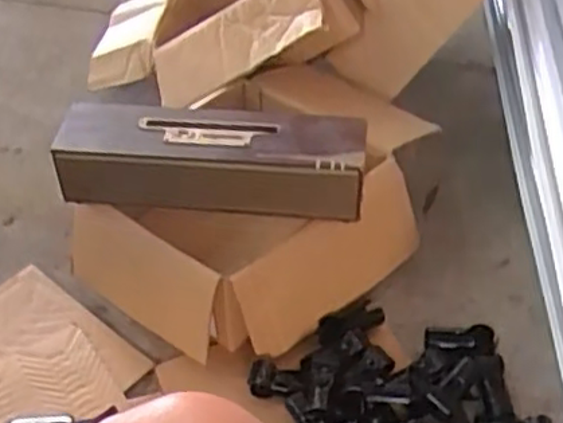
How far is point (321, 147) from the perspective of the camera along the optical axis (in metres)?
0.972

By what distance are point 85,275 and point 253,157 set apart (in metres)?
0.319

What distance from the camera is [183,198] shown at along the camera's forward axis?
1010 mm

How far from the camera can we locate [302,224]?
100.6cm

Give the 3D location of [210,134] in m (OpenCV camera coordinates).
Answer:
(-0.091, -0.097, 1.011)

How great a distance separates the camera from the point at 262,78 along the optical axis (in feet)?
4.236

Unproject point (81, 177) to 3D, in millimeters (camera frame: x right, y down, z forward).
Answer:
(-265, -45, 1038)

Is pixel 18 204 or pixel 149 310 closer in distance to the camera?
pixel 149 310

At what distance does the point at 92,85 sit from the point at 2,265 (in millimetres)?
525

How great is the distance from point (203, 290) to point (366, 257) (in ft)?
0.768

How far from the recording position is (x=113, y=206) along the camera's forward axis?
103.7 cm

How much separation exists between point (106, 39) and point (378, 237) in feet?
2.788

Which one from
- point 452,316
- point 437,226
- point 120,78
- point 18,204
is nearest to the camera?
point 452,316

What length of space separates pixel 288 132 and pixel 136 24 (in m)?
0.702

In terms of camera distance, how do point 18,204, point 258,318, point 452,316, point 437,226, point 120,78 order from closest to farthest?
1. point 258,318
2. point 452,316
3. point 437,226
4. point 18,204
5. point 120,78

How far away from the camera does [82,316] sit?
41.75 inches

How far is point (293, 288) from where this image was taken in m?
0.980

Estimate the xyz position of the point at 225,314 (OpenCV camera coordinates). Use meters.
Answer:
(-0.069, 0.126, 0.958)

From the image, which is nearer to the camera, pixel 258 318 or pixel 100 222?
pixel 258 318

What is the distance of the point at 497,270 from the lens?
1.079 metres

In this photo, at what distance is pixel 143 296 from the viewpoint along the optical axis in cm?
103.0

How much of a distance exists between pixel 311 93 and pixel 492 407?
1.814ft

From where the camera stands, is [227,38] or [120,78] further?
[120,78]
